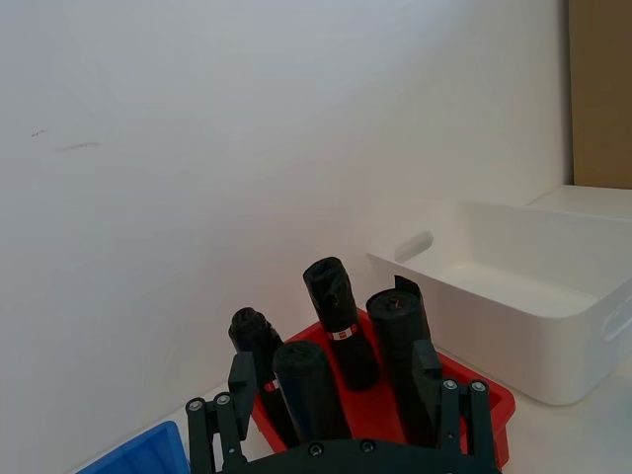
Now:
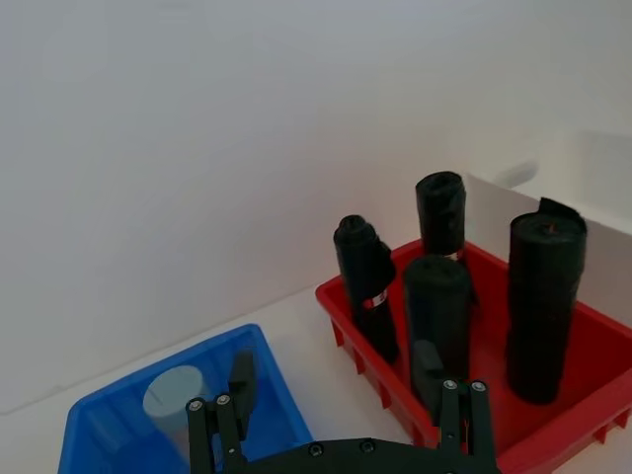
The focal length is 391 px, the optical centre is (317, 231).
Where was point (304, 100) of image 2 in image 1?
[210, 206]
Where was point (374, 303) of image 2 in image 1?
[275, 386]
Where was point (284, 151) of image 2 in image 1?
[197, 252]
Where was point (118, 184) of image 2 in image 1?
[36, 302]
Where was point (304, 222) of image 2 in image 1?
[225, 313]
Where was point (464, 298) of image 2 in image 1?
[322, 375]
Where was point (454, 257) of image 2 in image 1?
[349, 331]
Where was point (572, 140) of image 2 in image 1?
[456, 210]
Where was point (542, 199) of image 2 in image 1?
[395, 277]
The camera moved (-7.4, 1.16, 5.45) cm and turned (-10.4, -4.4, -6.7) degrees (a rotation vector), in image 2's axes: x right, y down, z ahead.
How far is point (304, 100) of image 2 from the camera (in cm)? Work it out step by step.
Match in image 1: (210, 206)
Lens distortion: small
Without the rotation = (210, 206) rotated by (10.4, 4.4, 6.7) degrees = (247, 123)
Shift in x = 247 - 304 = -57 px
Pixels from centre = 247 - 317 = -70 px
Depth = (focal length · move right - pixels from centre · move ahead) / shift = (391 · (-7.4) - (-70) · 5.45) / (-57) = (-2893.4 - (-381.5)) / (-57) = -2511.9 / (-57) = 44.1 cm
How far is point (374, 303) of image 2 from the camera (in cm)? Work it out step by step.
Match in image 1: (275, 386)
Lens distortion: small
Without the rotation = (275, 386) rotated by (10.4, 4.4, 6.7) degrees = (294, 304)
Shift in x = 294 - 374 = -80 px
Pixels from centre = 294 - 317 = -23 px
Depth = (focal length · move right - pixels from centre · move ahead) / shift = (391 · (-7.4) - (-23) · 5.45) / (-80) = (-2893.4 - (-125.35)) / (-80) = -2768.05 / (-80) = 34.6 cm
